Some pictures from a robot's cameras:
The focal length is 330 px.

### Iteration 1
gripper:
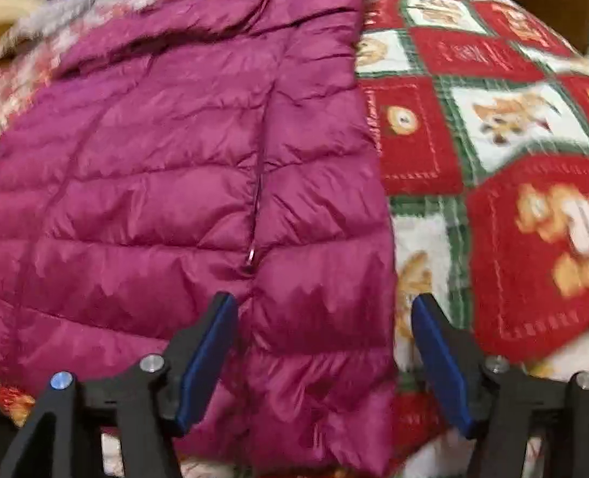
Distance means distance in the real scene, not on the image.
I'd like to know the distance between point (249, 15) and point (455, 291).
In the real scene, point (249, 15) and point (455, 291) are separated by 295 millimeters, point to point.

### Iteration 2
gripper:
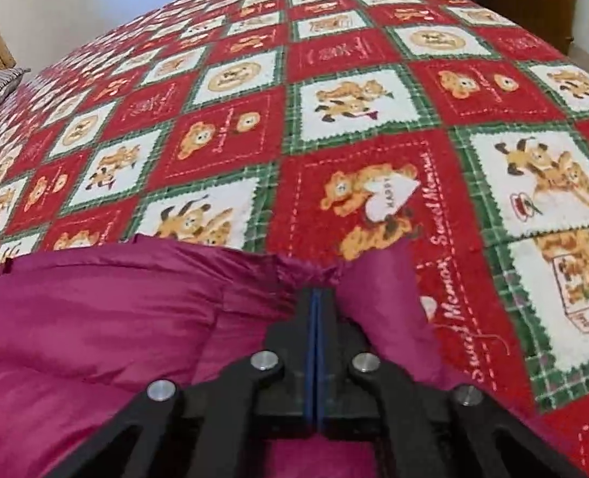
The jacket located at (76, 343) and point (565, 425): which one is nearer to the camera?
Of the jacket located at (76, 343) and point (565, 425), the one in front from the camera's view is point (565, 425).
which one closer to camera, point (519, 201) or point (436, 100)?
Of point (519, 201) and point (436, 100), the one in front from the camera's view is point (519, 201).

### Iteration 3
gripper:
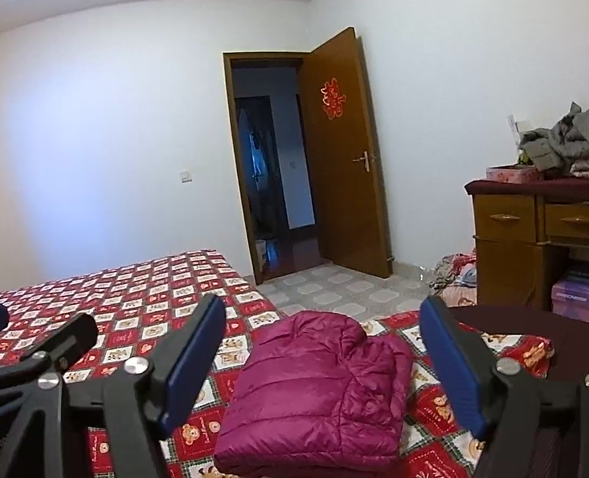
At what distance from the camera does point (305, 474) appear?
The camera's distance to point (305, 474) comes out to 292 millimeters.
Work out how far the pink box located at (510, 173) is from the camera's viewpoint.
The camera is separated from the pink box located at (510, 173) by 969 millimeters.
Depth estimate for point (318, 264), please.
The camera sees point (318, 264) at a depth of 3177 millimeters.
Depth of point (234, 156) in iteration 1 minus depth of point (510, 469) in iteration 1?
Measured from the camera, point (234, 156) in iteration 1 sits behind point (510, 469) in iteration 1 by 129 millimeters.
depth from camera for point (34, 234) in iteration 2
The depth at point (34, 234) in iteration 2 is 207 millimeters.
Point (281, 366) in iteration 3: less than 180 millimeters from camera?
no
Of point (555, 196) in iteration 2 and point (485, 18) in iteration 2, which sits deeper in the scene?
Between point (555, 196) in iteration 2 and point (485, 18) in iteration 2, the one lying at greater depth is point (485, 18) in iteration 2.
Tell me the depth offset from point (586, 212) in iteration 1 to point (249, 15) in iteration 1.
Along the viewing axis, point (249, 15) in iteration 1 lies beyond point (586, 212) in iteration 1 by 168 millimeters.
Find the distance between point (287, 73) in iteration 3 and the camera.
The depth of point (287, 73) in iteration 3 is 3298 millimeters.
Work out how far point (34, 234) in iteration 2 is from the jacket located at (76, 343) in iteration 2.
In the real scene, point (34, 234) in iteration 2 and the jacket located at (76, 343) in iteration 2 are separated by 148 millimeters, point to point.
